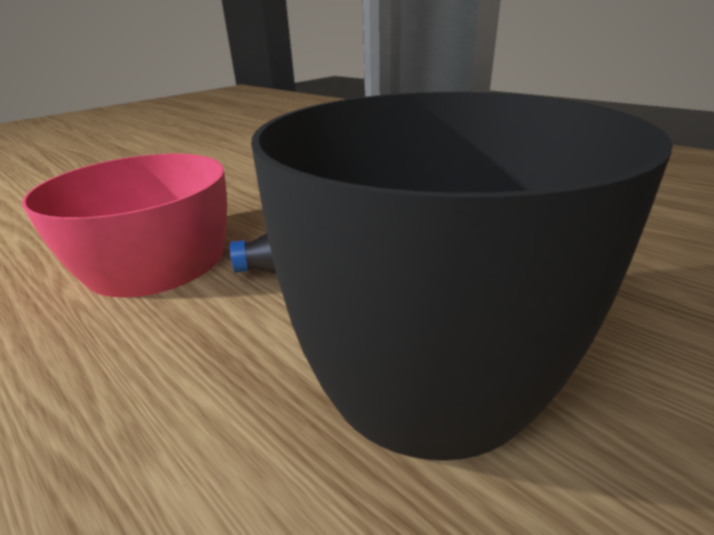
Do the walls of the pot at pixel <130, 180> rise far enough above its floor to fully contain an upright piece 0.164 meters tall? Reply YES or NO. NO
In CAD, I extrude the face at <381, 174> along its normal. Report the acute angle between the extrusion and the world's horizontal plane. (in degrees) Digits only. 3
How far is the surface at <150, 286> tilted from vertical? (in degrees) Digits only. 20
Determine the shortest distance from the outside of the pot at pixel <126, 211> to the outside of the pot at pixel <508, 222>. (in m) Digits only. 0.135
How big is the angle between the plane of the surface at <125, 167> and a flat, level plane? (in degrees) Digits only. 87
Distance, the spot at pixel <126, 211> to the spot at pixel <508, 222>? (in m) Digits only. 0.478
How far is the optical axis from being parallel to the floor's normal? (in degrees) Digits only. 59
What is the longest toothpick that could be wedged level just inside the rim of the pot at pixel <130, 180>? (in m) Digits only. 0.171
